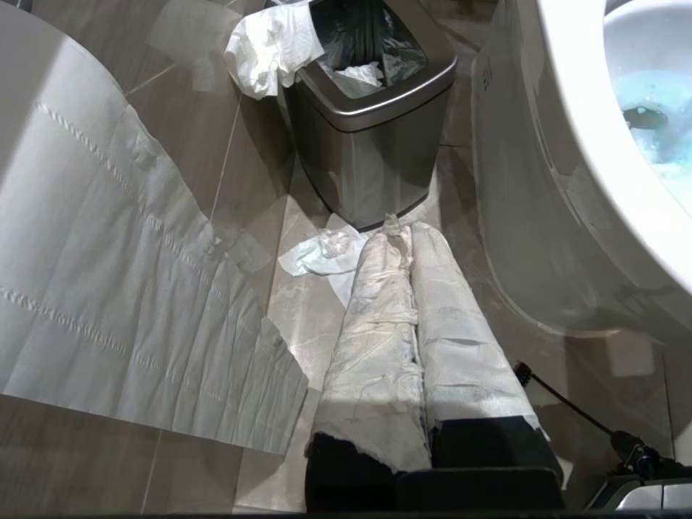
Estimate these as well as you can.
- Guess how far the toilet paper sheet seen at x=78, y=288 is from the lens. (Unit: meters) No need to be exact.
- 0.16 meters
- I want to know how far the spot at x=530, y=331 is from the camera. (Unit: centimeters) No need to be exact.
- 75 centimeters
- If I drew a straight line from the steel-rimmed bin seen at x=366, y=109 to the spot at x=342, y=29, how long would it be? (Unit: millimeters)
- 211 millimeters
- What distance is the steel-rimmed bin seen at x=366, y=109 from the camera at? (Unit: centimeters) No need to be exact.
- 53 centimeters
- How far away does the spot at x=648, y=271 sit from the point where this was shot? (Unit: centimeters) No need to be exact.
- 33 centimeters
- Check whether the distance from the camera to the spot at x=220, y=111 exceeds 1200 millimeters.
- No
